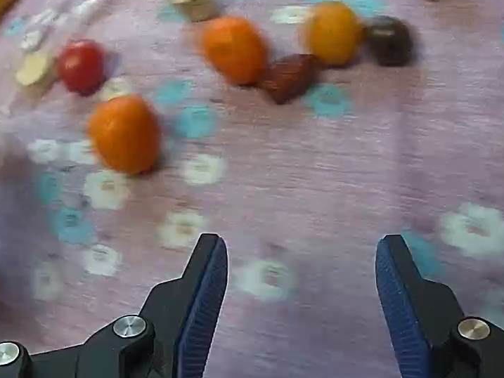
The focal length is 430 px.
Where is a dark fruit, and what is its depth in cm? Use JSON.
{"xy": [389, 41], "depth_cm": 20.1}
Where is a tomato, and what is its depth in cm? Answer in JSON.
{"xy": [81, 67], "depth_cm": 22.5}
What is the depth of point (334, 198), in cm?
17.5
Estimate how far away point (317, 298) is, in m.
0.151
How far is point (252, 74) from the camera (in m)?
0.207
